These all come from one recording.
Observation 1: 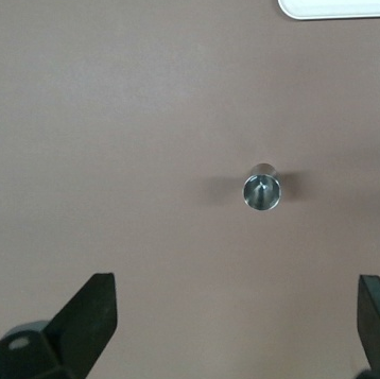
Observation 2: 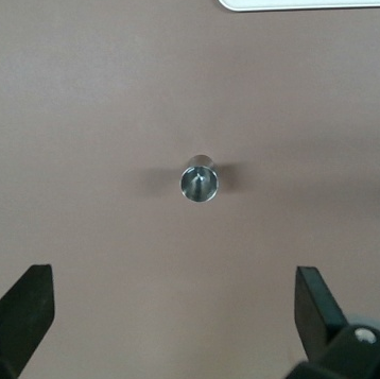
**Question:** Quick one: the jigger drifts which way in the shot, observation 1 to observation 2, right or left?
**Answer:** left

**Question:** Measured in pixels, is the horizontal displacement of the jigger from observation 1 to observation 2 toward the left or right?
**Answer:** left

